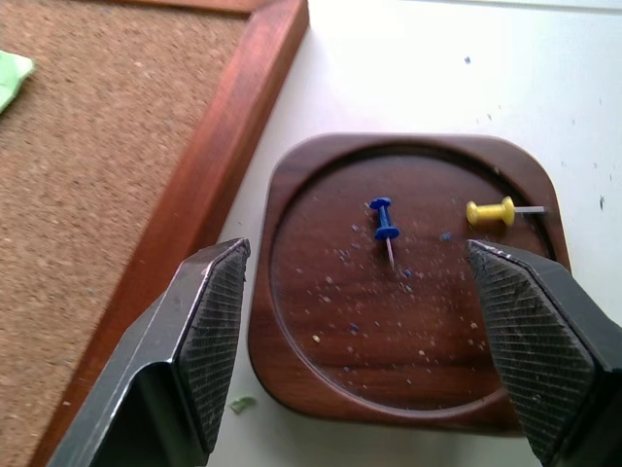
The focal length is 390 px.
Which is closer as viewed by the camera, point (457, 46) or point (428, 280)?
point (428, 280)

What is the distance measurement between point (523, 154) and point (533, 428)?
0.088 metres

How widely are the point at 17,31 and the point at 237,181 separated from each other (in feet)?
0.451

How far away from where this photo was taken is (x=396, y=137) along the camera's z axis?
0.428ft

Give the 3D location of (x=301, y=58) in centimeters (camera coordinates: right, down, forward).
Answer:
(-0.2, -7.8, 17.0)

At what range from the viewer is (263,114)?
152mm

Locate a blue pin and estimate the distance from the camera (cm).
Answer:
(385, 222), 11.8 cm

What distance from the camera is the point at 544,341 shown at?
0.225ft

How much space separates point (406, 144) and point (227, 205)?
0.066m

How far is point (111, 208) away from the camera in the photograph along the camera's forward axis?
0.426ft

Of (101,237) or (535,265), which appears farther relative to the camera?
(101,237)

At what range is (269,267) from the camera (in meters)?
0.116

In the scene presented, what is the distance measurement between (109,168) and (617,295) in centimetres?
17.5

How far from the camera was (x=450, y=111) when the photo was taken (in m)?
0.152

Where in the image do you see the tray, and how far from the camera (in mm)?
(311, 389), 100 mm

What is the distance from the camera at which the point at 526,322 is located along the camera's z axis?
7.4cm

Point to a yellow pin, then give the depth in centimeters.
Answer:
[491,210], 11.7 centimeters

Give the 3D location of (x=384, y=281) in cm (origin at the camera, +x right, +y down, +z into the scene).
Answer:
(2.3, 1.4, 11.3)

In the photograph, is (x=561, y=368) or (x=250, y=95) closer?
(x=561, y=368)

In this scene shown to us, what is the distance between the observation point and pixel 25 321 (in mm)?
115
